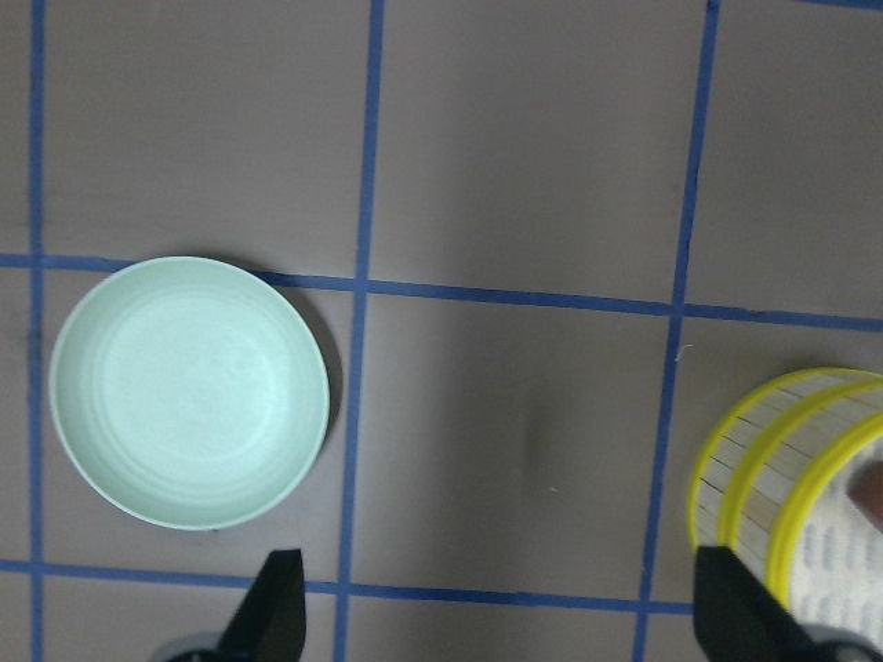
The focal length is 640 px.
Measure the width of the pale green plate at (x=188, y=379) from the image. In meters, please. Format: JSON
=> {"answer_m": 0.201}
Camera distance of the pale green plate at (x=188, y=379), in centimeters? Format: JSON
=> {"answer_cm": 48.5}
